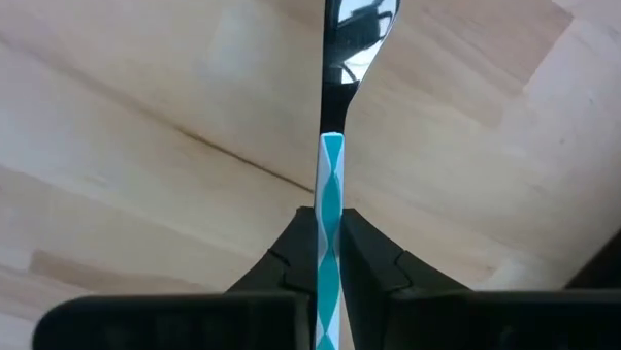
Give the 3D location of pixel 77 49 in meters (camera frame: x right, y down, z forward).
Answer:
(-0.082, -0.044, 0.114)

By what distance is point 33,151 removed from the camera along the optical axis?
0.421ft

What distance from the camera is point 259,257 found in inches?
6.25

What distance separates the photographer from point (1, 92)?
0.118 metres

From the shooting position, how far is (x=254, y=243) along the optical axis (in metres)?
0.155

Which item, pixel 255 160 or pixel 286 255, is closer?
pixel 286 255

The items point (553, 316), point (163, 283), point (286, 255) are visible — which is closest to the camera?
point (553, 316)

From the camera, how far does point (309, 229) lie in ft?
0.288

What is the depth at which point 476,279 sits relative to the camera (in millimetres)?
174

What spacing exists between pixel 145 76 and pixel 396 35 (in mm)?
93

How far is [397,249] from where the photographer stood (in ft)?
0.255

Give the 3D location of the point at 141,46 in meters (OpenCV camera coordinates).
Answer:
(-0.060, -0.046, 0.117)

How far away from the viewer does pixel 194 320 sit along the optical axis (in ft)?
0.111

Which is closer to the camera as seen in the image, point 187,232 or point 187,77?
point 187,77

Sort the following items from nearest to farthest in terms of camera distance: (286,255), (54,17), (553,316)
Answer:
(553,316) < (286,255) < (54,17)

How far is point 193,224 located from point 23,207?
0.071 meters

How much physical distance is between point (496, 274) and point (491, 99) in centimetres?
9.3

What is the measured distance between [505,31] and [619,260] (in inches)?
5.33

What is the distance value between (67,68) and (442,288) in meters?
0.137

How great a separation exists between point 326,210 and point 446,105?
70 mm

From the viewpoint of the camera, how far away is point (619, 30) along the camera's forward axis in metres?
0.126

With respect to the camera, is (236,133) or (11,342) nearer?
(236,133)

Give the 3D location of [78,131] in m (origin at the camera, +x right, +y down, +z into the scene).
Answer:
(-0.090, -0.017, 0.127)
